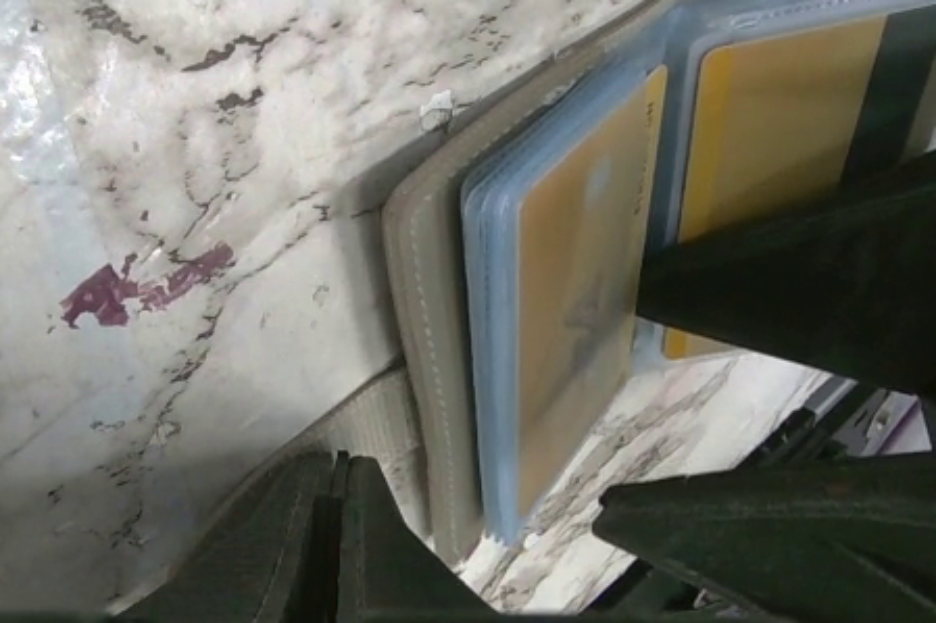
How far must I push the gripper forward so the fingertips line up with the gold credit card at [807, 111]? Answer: roughly 6.7 centimetres
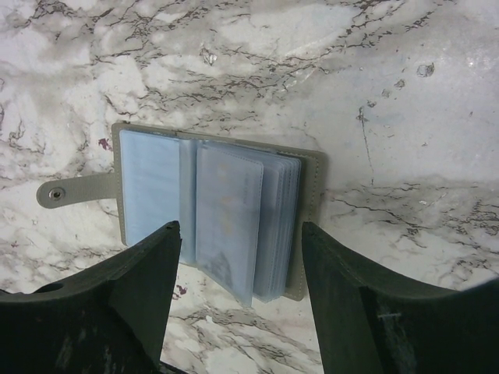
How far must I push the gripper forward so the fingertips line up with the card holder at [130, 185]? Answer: roughly 6.8 centimetres
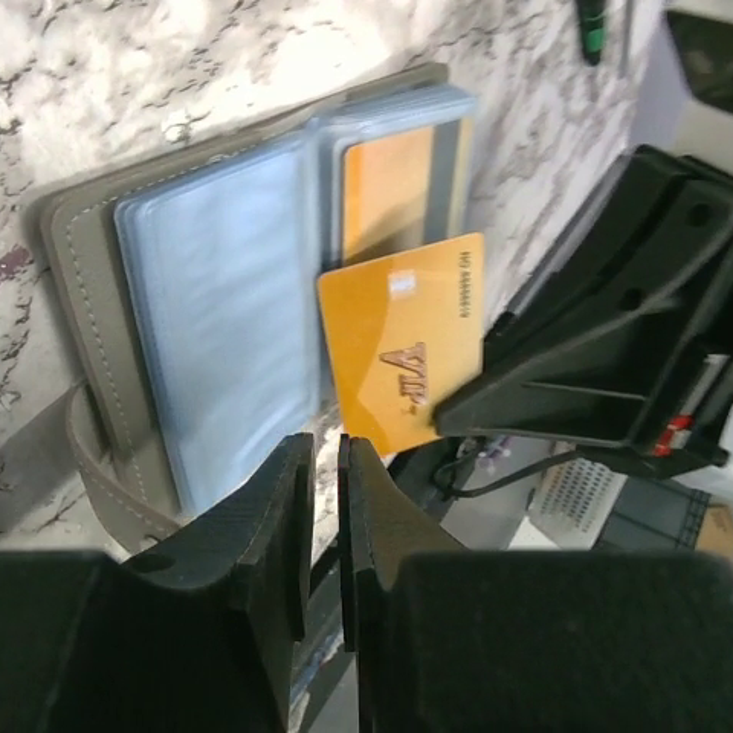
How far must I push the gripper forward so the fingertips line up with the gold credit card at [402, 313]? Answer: roughly 5.7 centimetres
